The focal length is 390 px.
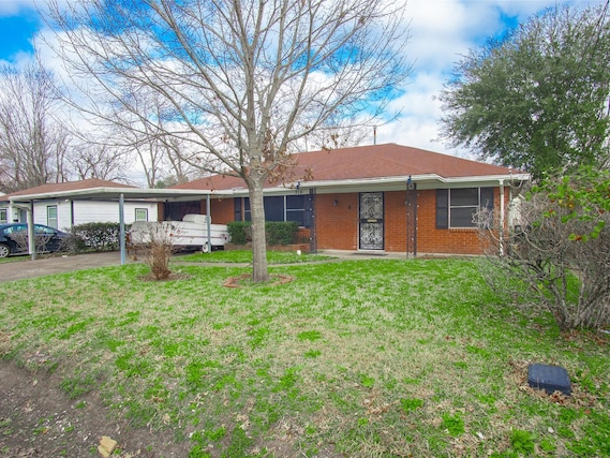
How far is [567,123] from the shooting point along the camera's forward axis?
59.9 ft

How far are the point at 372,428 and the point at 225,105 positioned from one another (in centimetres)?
661

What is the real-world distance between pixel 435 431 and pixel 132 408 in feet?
8.64

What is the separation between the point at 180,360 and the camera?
4.20 m

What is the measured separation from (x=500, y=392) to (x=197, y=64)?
707 centimetres

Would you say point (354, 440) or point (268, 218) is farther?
point (268, 218)

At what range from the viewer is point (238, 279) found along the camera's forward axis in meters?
8.38

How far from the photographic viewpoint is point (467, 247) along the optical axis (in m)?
12.2

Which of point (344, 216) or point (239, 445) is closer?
point (239, 445)

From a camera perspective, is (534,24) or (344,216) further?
(534,24)

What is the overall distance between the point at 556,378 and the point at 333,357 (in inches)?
77.2

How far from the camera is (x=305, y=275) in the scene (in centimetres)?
890

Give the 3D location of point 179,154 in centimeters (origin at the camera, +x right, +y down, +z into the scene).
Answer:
(-247, -146, 773)

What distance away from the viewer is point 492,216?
18.3 ft

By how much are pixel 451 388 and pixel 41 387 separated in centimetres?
426

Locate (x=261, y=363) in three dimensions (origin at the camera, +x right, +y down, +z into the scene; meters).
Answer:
(-0.45, 1.37, 4.01)

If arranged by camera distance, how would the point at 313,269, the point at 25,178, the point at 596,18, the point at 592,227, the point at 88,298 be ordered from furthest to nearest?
the point at 25,178 → the point at 596,18 → the point at 313,269 → the point at 88,298 → the point at 592,227

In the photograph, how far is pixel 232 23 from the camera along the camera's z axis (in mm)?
7510

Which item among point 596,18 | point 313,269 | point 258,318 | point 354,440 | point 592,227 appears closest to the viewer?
point 354,440

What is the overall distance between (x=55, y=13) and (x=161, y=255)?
4864mm

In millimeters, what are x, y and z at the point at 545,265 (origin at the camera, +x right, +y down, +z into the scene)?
(2758, 419, 4496)

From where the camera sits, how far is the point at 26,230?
16.0m

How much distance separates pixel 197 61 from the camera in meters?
7.44
